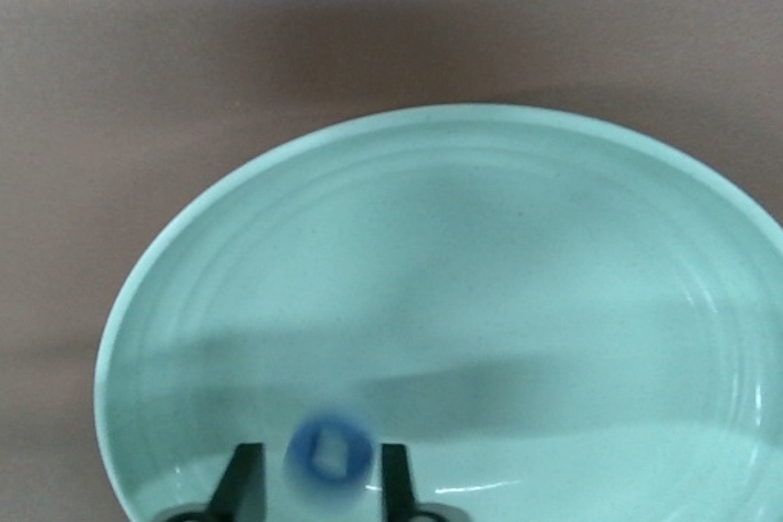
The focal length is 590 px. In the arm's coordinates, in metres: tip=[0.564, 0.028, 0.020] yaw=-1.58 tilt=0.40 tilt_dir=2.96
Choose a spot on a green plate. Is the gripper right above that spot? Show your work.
Green plate: pixel (549, 261)
Spot straight below the gripper: (326, 429)
Gap right in the picture ≈ 0.061 m
Gap up in the picture ≈ 0.056 m
Picture right, in the arm's axes = (cos(yaw), sin(yaw)) = (cos(-1.58), sin(-1.58)) = (-0.009, -1.000)
Picture up, in the arm's axes = (-sin(yaw), cos(yaw)) = (1.000, -0.009)
Move = gap right × picture right + gap up × picture up = 0.061 × (-0.009, -1.000) + 0.056 × (1.000, -0.009) = (0.055, -0.062) m
Target = tip + move = (0.564, 0.028) + (0.055, -0.062) = (0.619, -0.034) m
Distance to move = √(0.055² + (-0.062)²) = 0.083 m
Lined up (within 0.02 m)? 0.083 ≥ 0.02, so no
